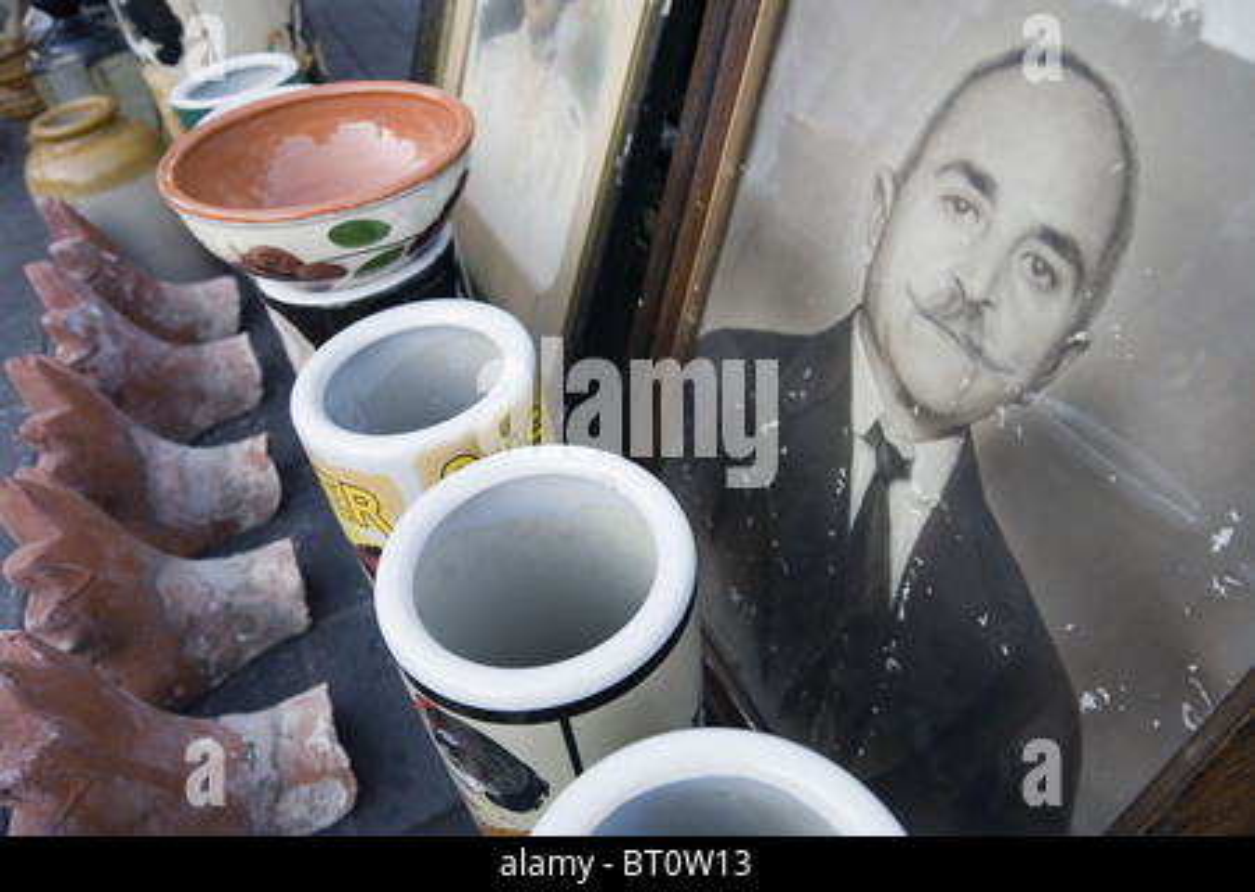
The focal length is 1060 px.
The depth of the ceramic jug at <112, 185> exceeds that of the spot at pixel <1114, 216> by 510mm.
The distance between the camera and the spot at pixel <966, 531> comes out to 331mm.
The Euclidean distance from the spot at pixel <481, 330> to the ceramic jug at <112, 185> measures 529mm.
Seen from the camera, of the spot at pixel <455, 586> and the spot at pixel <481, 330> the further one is the spot at pixel <481, 330>.
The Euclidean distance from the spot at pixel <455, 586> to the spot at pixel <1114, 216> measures 221mm.
